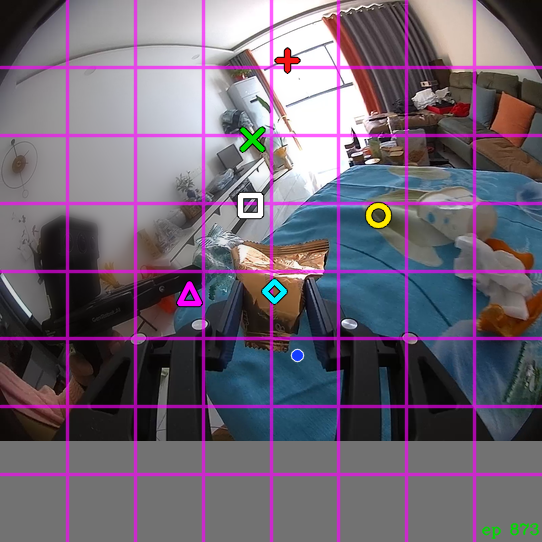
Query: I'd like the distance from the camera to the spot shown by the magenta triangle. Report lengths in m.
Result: 0.31
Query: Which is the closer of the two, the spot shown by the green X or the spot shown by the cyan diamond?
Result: spot shown by the cyan diamond
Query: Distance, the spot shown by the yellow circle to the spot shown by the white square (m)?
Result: 2.32
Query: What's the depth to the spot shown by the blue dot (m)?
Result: 0.15
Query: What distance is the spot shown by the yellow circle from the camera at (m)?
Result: 0.24
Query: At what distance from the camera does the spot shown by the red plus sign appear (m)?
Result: 2.83
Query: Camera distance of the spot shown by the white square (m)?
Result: 2.50
